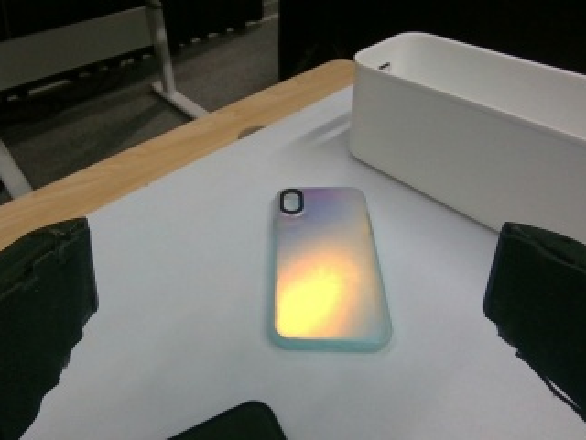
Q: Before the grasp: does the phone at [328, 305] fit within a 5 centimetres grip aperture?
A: no
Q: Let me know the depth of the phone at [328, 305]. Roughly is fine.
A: 0.26 metres
